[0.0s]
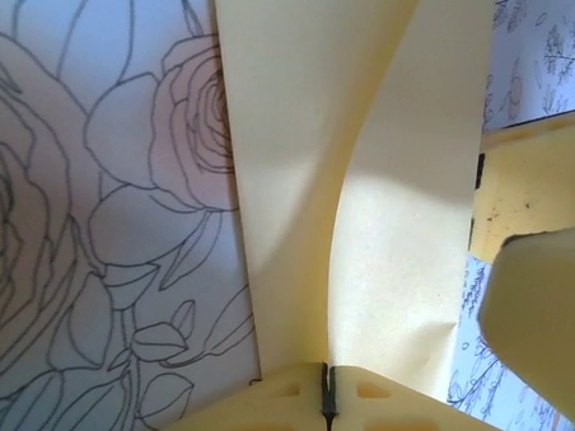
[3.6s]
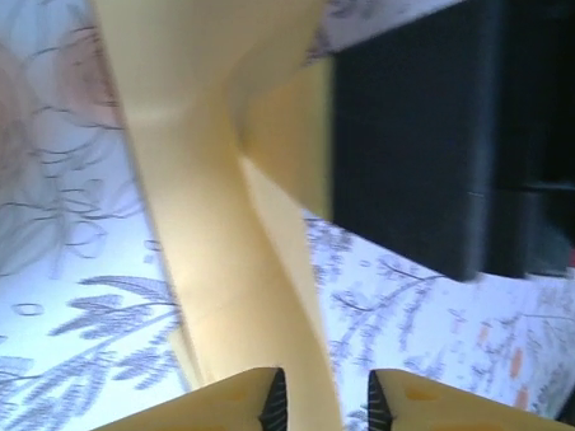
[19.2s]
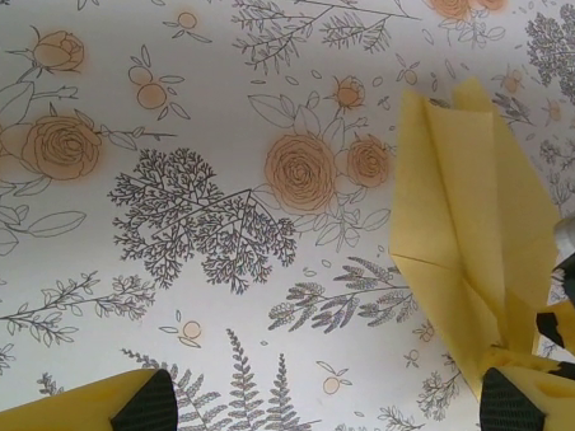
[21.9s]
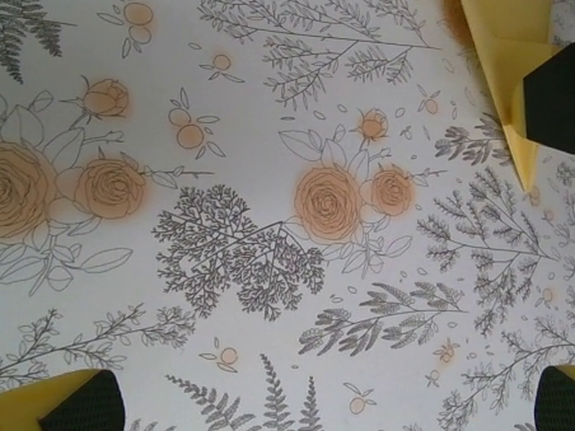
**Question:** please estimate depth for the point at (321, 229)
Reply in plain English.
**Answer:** I'd say 10.1 in.

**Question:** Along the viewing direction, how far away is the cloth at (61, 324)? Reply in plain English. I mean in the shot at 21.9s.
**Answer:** Maybe 7.9 in.

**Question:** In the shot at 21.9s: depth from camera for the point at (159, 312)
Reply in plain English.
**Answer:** Maybe 8.6 in.

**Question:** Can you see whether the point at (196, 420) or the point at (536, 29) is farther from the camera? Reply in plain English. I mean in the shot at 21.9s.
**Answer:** The more distant is the point at (536, 29).

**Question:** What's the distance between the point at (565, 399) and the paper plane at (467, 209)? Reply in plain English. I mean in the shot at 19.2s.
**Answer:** approx 8.6 in

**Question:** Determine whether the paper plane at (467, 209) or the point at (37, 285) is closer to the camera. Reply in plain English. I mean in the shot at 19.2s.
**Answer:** The point at (37, 285), by the look of it.

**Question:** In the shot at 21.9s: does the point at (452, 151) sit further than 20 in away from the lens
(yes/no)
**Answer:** No.

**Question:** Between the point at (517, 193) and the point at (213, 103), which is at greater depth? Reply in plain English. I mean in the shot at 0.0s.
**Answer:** The more distant is the point at (517, 193).

